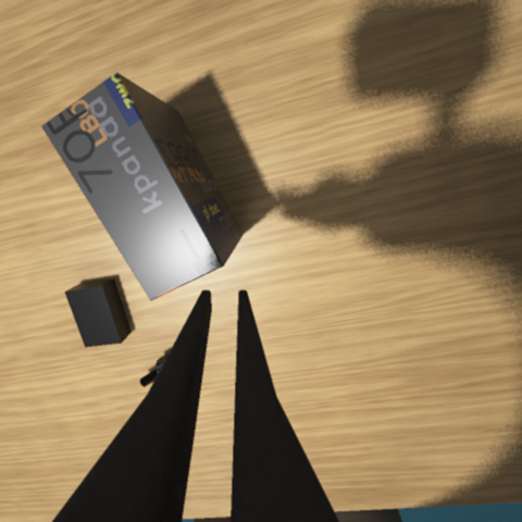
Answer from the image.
Counting only the direction the gripper points, the box at 146,184 is ahead of the jaw tips by 3 cm.
The along-axis distance from the fingertips to the block at 99,312 works out to 8 cm.
Compared with the fingertips, the block at 99,312 sits off to the side by 10 cm left.
Aligning the TCP with the box at 146,184 requires a shift to the left.
